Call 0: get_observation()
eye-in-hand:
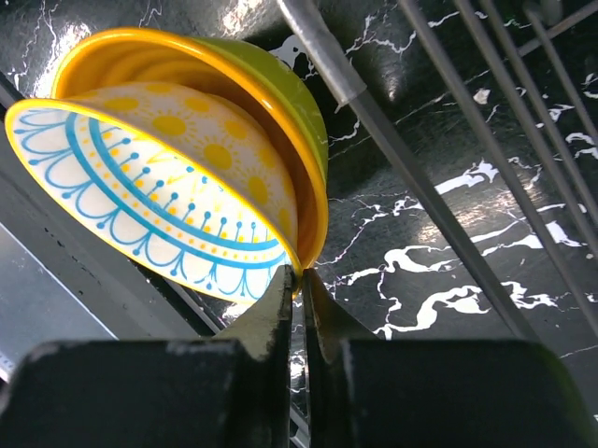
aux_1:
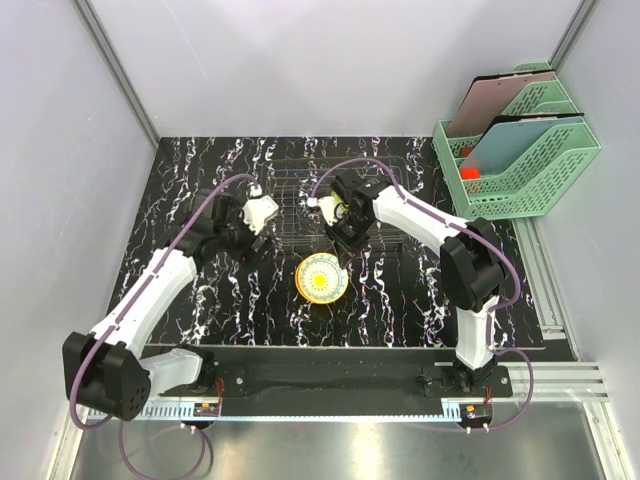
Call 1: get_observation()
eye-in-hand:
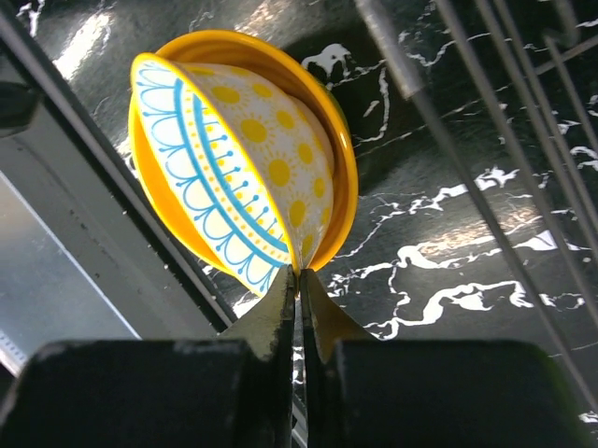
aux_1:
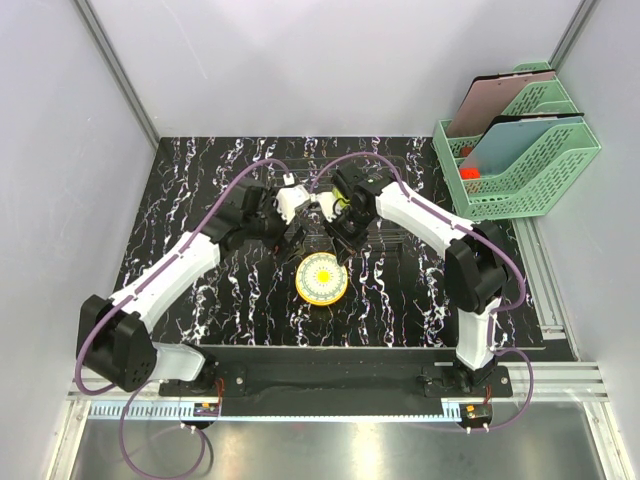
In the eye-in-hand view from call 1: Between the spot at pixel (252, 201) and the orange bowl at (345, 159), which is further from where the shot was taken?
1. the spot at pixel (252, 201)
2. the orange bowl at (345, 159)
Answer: 1
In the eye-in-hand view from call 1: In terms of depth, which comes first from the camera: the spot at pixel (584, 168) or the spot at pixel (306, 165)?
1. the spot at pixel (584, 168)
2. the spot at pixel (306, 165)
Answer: 2
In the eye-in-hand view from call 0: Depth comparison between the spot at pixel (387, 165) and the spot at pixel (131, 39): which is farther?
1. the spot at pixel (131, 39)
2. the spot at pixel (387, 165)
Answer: 2
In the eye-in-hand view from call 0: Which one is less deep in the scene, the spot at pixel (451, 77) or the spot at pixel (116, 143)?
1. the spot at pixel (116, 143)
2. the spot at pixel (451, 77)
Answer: 2
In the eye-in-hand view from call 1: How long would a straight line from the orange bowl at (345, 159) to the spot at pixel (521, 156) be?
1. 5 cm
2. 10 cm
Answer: 2
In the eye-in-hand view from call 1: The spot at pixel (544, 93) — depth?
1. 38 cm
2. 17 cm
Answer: 2
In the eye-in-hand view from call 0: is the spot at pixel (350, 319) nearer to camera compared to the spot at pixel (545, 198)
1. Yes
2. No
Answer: 1
